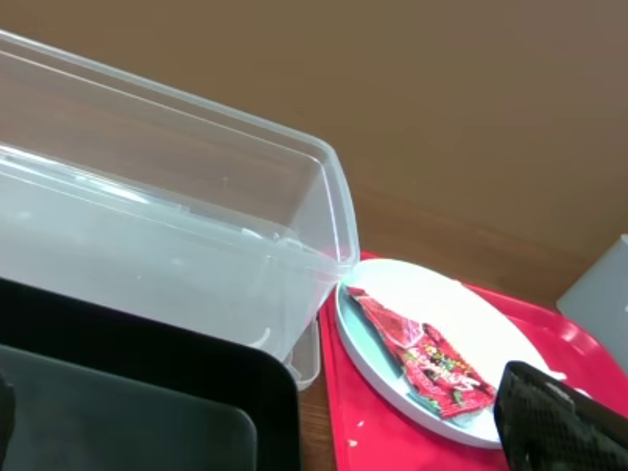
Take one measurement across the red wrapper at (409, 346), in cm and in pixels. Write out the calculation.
Real size: about 13.1 cm
Endpoints: (352, 287), (473, 411)
Size in pixels = sqrt((473 - 352)^2 + (411 - 287)^2) = 173 px
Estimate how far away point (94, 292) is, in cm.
30.6
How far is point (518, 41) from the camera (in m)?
0.564
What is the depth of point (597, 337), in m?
0.492
